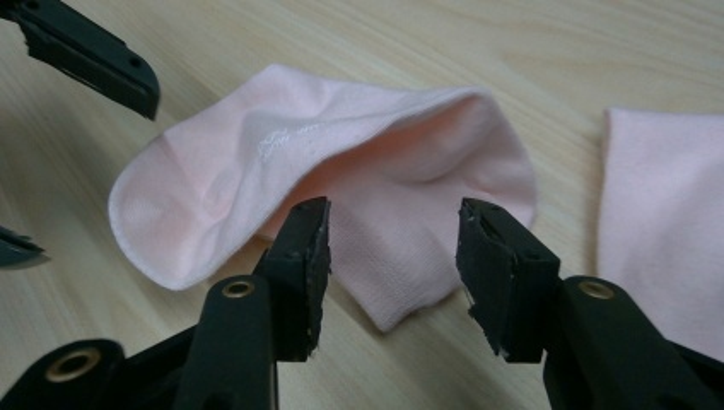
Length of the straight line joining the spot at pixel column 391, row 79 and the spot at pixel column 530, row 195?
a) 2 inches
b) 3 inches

b

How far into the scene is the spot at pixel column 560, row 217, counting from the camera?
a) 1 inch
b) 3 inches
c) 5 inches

c

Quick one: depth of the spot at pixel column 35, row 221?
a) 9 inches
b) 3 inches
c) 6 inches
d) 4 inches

c

